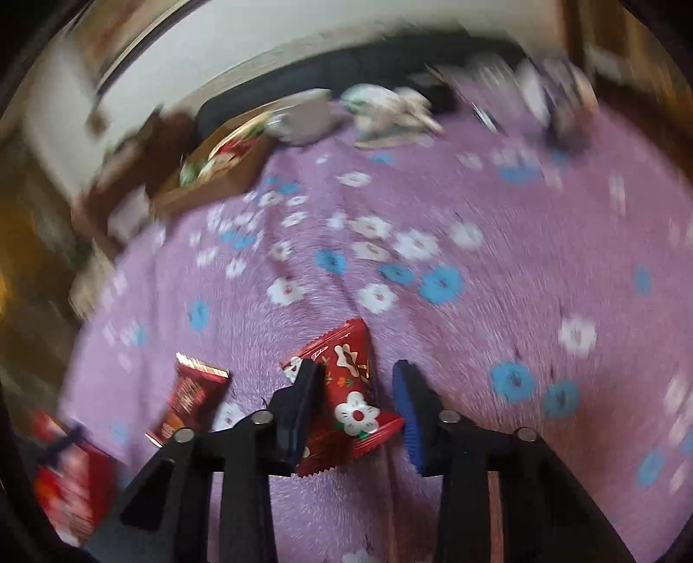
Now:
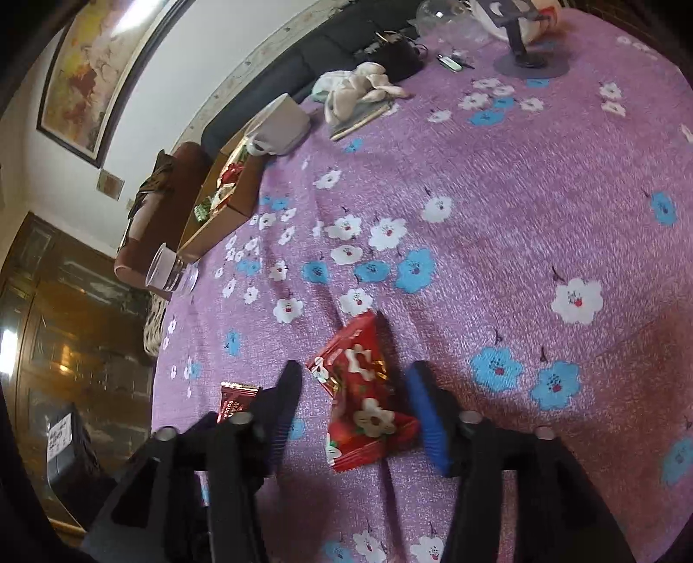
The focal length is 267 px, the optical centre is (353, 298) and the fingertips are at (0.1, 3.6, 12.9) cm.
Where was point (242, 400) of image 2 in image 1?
[205, 384]
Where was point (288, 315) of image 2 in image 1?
[286, 298]
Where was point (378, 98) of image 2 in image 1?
[414, 126]
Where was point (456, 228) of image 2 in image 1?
[483, 257]
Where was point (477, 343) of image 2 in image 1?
[498, 357]
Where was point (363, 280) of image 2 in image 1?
[389, 279]
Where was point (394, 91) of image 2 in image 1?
[433, 125]
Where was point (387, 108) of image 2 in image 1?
[420, 138]
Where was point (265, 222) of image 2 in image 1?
[270, 199]
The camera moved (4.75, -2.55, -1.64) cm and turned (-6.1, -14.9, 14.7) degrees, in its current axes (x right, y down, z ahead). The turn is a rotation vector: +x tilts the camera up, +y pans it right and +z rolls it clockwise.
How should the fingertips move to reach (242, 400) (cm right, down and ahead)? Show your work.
Match in image 1: (205, 384)
Lens distortion: large, but it mostly cancels out here
With the camera's turn undone = (205, 384) rotated by (6.1, 14.9, -14.7) degrees = (308, 370)
Shift in x = 308 - 242 = 66 px
Pixels from centre = 308 - 353 = -45 px
Depth = (focal length * move right - pixels from centre * move ahead) / shift = (267 * 4.75 - (-45) * (-1.64)) / 66 = (1268.25 - 73.8) / 66 = 1194.45 / 66 = 18.1 cm
Right of the camera ~ -8.6 cm
Down from the camera ~ 7.9 cm
Offset = (right, down, depth) - fingertips = (-8.6, 7.9, 18.1) - (0.1, 3.6, 12.9) = (-8.7, 4.3, 5.2) cm
Between the fingers? no
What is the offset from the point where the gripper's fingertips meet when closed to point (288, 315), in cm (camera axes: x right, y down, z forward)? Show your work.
Match in image 1: (286, 298)
Lens distortion: small
With the camera's turn undone = (286, 298) rotated by (6.1, 14.9, -14.7) degrees = (355, 278)
Shift in x = 355 - 288 = 67 px
Pixels from centre = 355 - 353 = 2 px
Depth = (focal length * move right - pixels from centre * move ahead) / shift = (267 * 4.75 - 2 * (-1.64)) / 67 = (1268.25 - (-3.28)) / 67 = 1271.53 / 67 = 19.0 cm
Right of the camera ~ -4.8 cm
Down from the camera ~ 1.3 cm
Offset = (right, down, depth) - fingertips = (-4.8, 1.3, 19.0) - (0.1, 3.6, 12.9) = (-4.9, -2.3, 6.1) cm
Between the fingers? no
